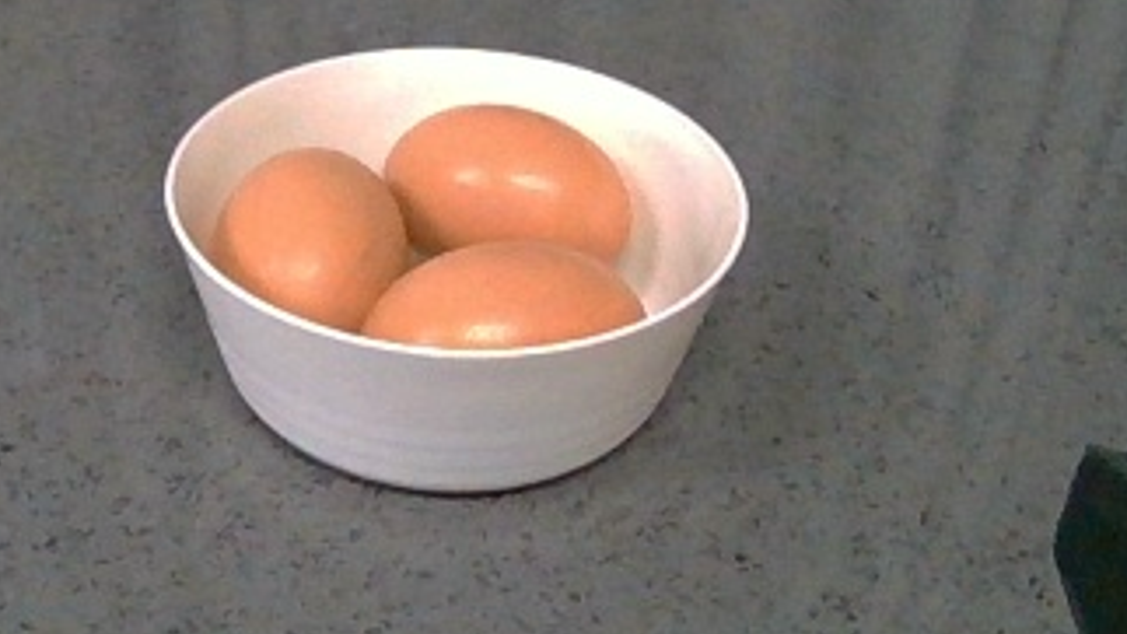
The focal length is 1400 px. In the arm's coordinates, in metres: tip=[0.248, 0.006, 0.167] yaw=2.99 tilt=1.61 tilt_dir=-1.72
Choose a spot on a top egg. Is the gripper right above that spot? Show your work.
Top egg: pixel (477, 173)
Going straight down, the gripper lands: below the image
Offset right in the image ≈ 0.015 m
Offset up in the image ≈ 0.191 m
Image right, in the arm's axes = (cos(yaw), sin(yaw)) = (cos(2.99), sin(2.99)) = (-0.989, 0.151)
Image up, in the arm's axes = (-sin(yaw), cos(yaw)) = (-0.151, -0.989)
Move = offset right * image right + offset up * image up = 0.015 * (-0.989, 0.151) + 0.191 * (-0.151, -0.989) = (-0.044, -0.187) m
Target = tip + move = (0.248, 0.006) + (-0.044, -0.187) = (0.204, -0.181) m
Distance to move = sqrt((-0.044)^2 + (-0.187)^2) = 0.192 m
Lined up (within 0.02 m)? 0.192 >= 0.02, so no
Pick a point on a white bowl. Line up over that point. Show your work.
White bowl: pixel (414, 418)
Going straight down, the gripper lands: below the image
Offset right in the image ≈ -0.001 m
Offset up in the image ≈ 0.123 m
Image right, in the arm's axes = (cos(yaw), sin(yaw)) = (cos(2.99), sin(2.99)) = (-0.989, 0.151)
Image up, in the arm's axes = (-sin(yaw), cos(yaw)) = (-0.151, -0.989)
Move = offset right * image right + offset up * image up = -0.001 * (-0.989, 0.151) + 0.123 * (-0.151, -0.989) = (-0.018, -0.122) m
Target = tip + move = (0.248, 0.006) + (-0.018, -0.122) = (0.230, -0.116) m
Distance to move = sqrt((-0.018)^2 + (-0.122)^2) = 0.123 m
Already lined up (within 0.02 m)? 0.123 >= 0.02, so no
